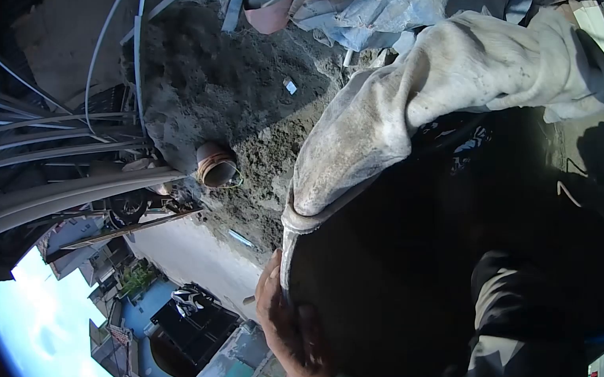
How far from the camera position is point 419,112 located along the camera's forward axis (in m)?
0.09

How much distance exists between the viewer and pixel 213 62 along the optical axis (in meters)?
1.48

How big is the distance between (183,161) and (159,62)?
980 mm

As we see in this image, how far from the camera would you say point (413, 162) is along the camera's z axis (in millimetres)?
402

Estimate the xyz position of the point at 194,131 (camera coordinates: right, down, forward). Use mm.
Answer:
(-903, -450, 1840)

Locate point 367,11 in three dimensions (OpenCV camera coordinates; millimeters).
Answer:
(124, -376, 405)

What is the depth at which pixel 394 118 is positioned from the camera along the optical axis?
0.09 m

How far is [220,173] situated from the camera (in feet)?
6.15

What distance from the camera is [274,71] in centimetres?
131.4

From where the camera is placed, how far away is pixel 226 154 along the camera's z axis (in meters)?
1.84

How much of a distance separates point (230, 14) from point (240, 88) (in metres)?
0.93

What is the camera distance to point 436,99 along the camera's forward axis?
0.269ft

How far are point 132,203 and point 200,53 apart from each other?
2.11m

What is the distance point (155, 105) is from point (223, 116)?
2.118ft

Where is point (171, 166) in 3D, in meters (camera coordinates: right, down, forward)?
(-1.246, -0.196, 2.076)

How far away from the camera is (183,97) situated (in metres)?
1.67
